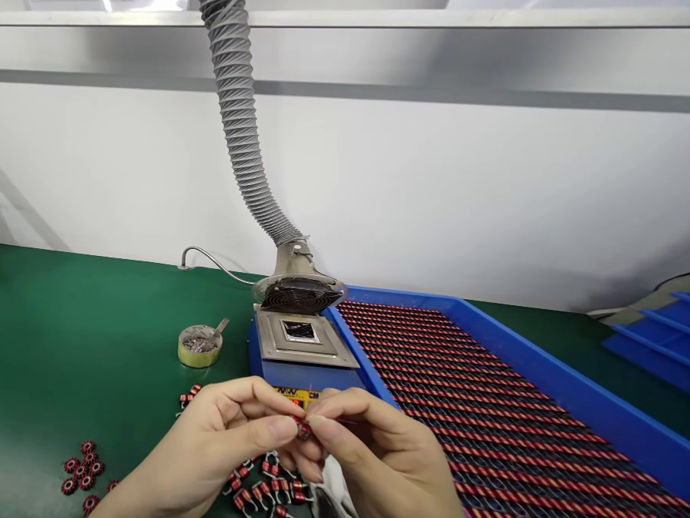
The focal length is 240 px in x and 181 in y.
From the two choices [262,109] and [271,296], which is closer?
[271,296]

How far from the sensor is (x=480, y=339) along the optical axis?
797 millimetres

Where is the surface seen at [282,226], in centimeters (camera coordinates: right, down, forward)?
(-13.1, -10.6, 59.8)

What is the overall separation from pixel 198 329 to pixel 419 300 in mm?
610

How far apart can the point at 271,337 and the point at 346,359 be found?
0.386 feet

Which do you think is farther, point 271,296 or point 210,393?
point 271,296

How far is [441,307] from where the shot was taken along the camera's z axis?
34.59 inches

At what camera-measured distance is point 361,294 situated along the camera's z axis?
0.77m

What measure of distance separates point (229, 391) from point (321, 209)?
26.33 inches

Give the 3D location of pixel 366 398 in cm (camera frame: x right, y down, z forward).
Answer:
(1.1, 11.2, 17.3)

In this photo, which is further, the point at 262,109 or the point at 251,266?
the point at 251,266

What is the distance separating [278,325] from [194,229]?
0.47 meters

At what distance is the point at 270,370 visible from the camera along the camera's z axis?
34.9 cm

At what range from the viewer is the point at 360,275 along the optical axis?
910 millimetres

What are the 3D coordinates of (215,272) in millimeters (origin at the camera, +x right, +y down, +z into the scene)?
(-384, 63, 729)

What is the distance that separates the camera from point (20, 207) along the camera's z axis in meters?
0.42

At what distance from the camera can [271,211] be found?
1.875 feet

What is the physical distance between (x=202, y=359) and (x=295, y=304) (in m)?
0.22

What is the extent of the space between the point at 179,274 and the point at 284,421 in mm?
703

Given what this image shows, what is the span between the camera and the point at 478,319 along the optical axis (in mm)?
824

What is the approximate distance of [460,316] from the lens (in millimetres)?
853
